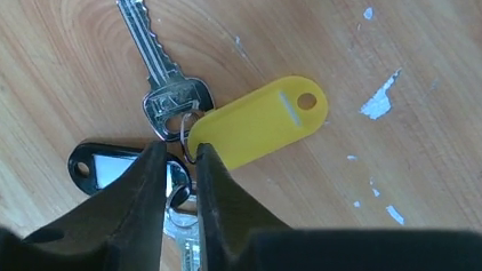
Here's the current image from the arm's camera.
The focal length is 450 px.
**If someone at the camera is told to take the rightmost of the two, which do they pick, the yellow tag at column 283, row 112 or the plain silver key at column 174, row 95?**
The yellow tag

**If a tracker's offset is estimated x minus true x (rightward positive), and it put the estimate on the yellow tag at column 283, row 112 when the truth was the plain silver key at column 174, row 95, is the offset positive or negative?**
Positive

